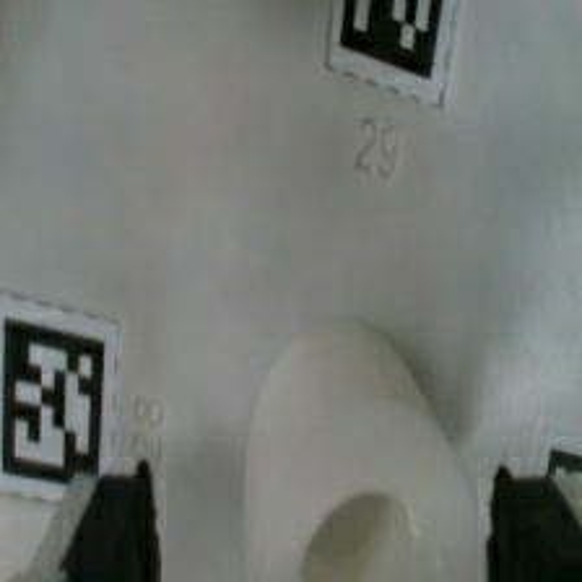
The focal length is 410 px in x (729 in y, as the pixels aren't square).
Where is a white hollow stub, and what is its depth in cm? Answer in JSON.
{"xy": [352, 476], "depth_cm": 6.9}
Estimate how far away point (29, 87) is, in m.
0.08
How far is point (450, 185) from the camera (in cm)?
9.0
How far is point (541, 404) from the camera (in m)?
0.10
